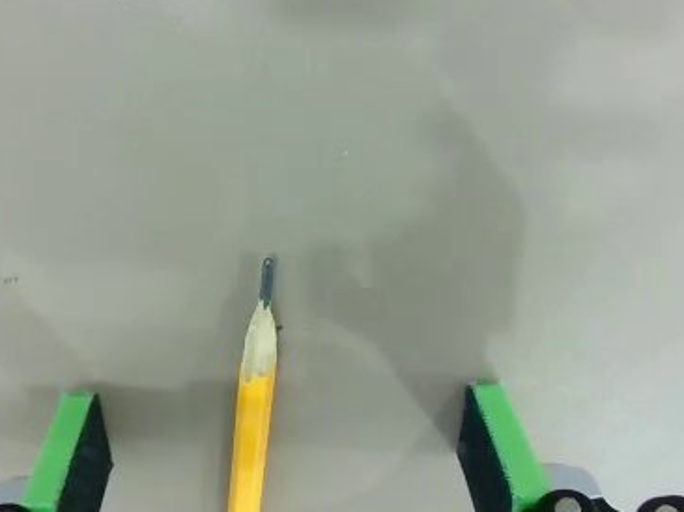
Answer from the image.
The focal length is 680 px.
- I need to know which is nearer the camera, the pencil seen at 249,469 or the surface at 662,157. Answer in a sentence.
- In the depth comparison of the pencil seen at 249,469 and the surface at 662,157, the closer one is the surface at 662,157.
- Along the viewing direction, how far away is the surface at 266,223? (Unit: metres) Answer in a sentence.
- The depth of the surface at 266,223 is 0.134 m.
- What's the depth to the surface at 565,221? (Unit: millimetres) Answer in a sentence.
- Measured from the camera, the surface at 565,221 is 137 mm away.
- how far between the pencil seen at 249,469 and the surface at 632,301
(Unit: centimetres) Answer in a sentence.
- From the pencil seen at 249,469 to the surface at 632,301 it is 9.6 cm.
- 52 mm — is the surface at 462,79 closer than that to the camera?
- no
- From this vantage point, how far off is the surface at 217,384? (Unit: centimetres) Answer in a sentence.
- The surface at 217,384 sits 15.0 cm from the camera.
